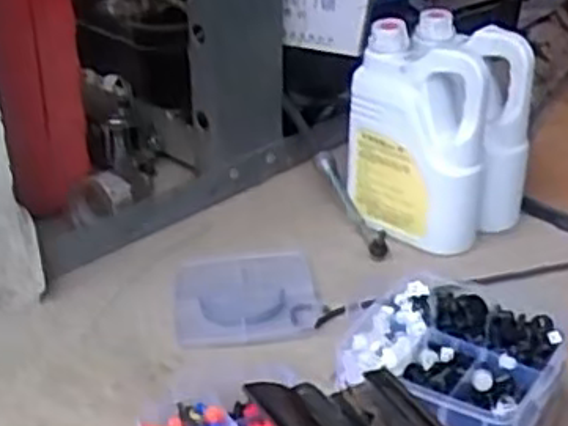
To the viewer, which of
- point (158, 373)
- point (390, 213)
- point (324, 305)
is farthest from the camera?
point (390, 213)

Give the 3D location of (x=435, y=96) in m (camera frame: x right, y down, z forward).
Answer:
(0.164, -0.127, 0.979)

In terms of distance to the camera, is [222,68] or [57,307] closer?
[57,307]

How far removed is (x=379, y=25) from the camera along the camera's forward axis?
3.264 ft

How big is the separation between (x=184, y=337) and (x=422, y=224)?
1.046 feet

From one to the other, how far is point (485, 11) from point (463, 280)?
2.079 feet

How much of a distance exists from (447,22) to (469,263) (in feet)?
0.946

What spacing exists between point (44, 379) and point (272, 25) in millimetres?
559

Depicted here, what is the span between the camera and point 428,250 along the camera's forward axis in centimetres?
106.1

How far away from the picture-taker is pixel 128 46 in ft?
4.486

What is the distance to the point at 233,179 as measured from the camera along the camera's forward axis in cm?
117.7

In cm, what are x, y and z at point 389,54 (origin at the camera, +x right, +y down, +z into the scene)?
(11.8, -17.8, 100.7)

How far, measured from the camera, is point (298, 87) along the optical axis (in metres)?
1.220

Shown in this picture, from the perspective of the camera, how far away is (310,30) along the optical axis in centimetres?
118.0

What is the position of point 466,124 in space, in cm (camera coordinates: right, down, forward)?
(19.6, -9.5, 96.7)

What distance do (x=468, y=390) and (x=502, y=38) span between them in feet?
1.535

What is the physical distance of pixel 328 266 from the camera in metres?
1.028

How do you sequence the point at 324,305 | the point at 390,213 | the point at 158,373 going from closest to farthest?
1. the point at 158,373
2. the point at 324,305
3. the point at 390,213

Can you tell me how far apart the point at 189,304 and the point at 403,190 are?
0.284m

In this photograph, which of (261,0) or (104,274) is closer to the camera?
(104,274)

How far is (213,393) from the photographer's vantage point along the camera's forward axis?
0.819 m

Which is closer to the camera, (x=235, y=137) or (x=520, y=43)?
(x=520, y=43)

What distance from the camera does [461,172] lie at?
0.999 m
